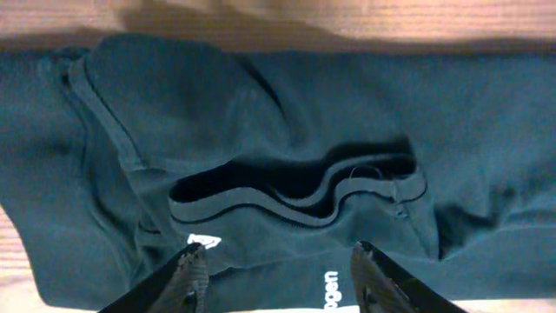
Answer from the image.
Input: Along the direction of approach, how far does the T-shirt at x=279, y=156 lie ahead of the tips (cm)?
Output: 7.0 cm
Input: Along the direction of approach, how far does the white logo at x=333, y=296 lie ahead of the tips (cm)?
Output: 7.3 cm
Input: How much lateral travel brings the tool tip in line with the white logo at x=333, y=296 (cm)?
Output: 4.1 cm right
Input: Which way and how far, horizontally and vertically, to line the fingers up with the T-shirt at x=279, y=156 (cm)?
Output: 0.0 cm right and 0.4 cm up
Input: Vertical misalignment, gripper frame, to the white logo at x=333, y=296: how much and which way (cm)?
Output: 11.5 cm down
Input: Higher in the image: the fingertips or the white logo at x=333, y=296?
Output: the fingertips
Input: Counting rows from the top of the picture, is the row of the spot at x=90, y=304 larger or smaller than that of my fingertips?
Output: larger
